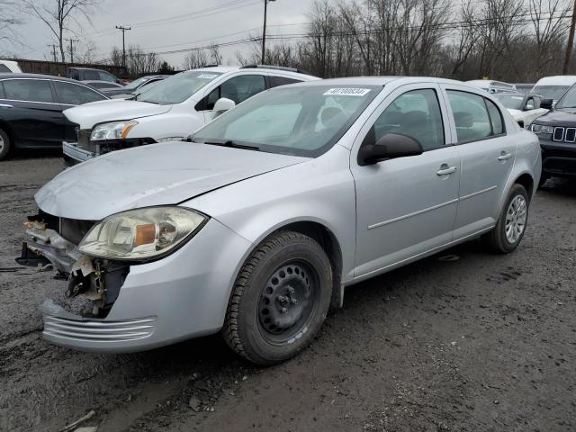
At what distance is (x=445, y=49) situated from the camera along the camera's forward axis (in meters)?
46.5

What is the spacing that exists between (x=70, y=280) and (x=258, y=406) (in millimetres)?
1159

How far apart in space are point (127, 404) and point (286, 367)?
90cm

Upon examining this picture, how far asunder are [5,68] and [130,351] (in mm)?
16030

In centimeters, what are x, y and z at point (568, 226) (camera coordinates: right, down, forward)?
(351, 13, 611)

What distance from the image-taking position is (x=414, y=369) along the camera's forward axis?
287 cm

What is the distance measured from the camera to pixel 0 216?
578 cm

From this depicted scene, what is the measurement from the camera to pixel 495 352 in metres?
3.07

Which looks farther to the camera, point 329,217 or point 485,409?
point 329,217

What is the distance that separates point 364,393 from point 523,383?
0.92 meters

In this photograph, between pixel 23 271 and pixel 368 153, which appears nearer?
pixel 368 153

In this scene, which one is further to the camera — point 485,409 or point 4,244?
point 4,244

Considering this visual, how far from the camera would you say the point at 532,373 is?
2850mm

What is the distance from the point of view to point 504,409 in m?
2.52

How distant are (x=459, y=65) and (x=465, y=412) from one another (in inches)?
1946

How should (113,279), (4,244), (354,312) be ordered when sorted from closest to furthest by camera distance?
(113,279)
(354,312)
(4,244)

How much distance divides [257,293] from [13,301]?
6.98ft

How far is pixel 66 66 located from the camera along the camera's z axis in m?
29.6

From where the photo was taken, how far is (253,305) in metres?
2.62

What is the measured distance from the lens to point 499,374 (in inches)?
111

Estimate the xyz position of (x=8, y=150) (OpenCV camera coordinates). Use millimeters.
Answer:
(-5465, -1276, 9531)

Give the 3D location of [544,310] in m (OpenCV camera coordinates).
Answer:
(1.96, 0.72, 3.72)

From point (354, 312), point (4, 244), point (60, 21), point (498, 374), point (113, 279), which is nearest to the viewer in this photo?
point (113, 279)
